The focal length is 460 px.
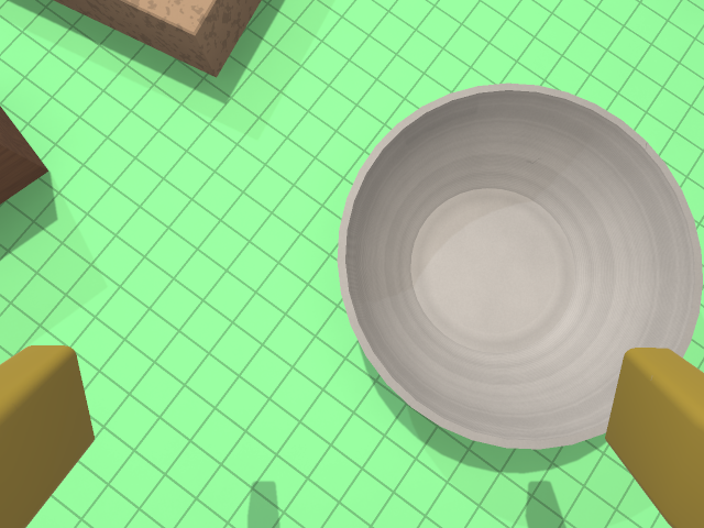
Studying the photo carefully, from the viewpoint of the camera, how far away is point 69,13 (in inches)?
8.97

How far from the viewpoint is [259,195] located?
0.707 feet

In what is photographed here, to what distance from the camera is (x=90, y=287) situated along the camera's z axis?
20.9cm

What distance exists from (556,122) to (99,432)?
23.3 cm

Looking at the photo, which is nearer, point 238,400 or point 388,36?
point 238,400

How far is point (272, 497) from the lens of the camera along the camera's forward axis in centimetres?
19.6

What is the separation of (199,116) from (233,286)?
0.08m

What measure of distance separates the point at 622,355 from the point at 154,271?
202 mm

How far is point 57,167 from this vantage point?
0.22 metres

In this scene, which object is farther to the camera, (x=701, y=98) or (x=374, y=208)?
(x=701, y=98)

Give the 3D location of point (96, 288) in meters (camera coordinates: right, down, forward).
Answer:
(-0.113, 0.011, 0.209)

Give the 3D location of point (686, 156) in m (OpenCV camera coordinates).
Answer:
(0.164, -0.052, 0.220)

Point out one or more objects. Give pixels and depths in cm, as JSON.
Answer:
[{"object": "bowl", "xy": [516, 262], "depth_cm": 20.8}]

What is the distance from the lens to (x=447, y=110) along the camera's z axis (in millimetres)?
184

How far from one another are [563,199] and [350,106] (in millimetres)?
109

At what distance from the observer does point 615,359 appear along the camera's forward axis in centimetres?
18.3

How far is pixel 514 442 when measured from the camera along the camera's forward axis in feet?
0.53
